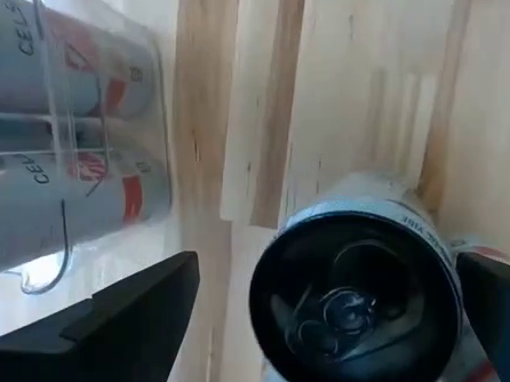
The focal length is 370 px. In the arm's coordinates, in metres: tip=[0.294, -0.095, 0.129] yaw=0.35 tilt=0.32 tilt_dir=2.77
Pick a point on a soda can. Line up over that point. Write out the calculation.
Soda can: pixel (17, 208)
Going straight down, the gripper lands at: (332, 269)
Gap right in the image ≈ -0.140 m
Gap up in the image ≈ 0.012 m
Image right, in the arm's axes = (cos(yaw), sin(yaw)) = (cos(0.35), sin(0.35)) = (0.939, 0.343)
Image up, in the arm's axes = (-sin(yaw), cos(yaw)) = (-0.343, 0.939)
Move = gap right × image right + gap up × image up = -0.140 × (0.939, 0.343) + 0.012 × (-0.343, 0.939) = (-0.136, -0.037) m
New position = tip + move = (0.294, -0.095) + (-0.136, -0.037) = (0.158, -0.132) m
Length of the move = √((-0.136)² + (-0.037)²) = 0.141 m
Already lined up (within 0.02 m)? 0.141 ≥ 0.02, so no
